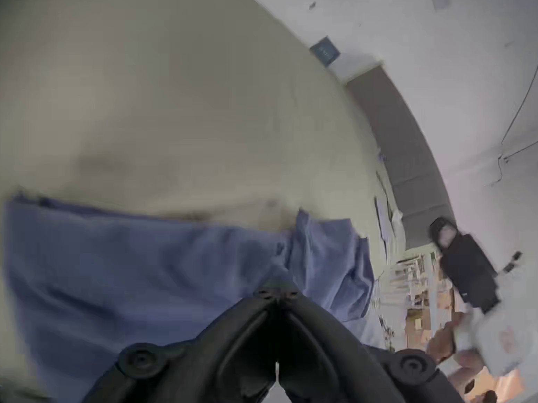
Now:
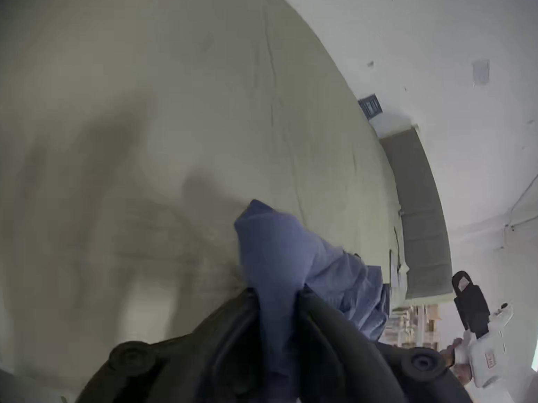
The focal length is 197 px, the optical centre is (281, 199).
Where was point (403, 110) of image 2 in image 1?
[363, 48]
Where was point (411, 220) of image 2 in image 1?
[395, 161]
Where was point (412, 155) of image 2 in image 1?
[382, 93]
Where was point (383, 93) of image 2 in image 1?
[337, 35]
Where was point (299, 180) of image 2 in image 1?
[170, 120]
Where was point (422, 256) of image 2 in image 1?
[414, 199]
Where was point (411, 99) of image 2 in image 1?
[368, 36]
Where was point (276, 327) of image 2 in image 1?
moved
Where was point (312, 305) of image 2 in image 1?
on the gripper
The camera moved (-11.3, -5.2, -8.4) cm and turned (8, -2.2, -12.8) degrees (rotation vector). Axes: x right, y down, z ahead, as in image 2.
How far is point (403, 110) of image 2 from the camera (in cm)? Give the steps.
Same point in image 1: (363, 48)
Lens distortion: too large to triangulate
Depth by eye ≈ 114.2 cm
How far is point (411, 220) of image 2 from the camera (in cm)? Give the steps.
Same point in image 1: (395, 161)
Lens distortion: too large to triangulate
Depth by eye ≈ 100.6 cm
